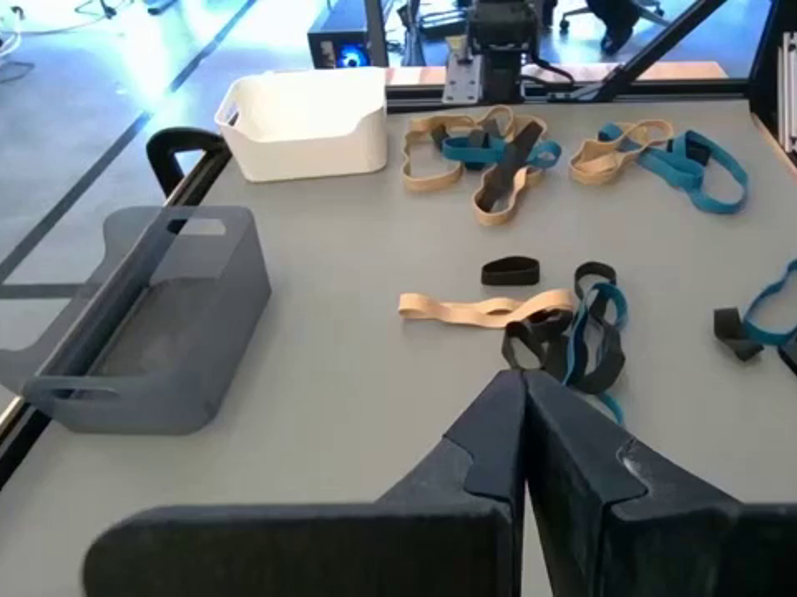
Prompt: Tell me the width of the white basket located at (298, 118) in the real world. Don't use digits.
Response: Eighteen centimetres

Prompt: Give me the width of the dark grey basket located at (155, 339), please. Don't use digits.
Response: Twenty-one centimetres

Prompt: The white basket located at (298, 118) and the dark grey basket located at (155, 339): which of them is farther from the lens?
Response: The white basket

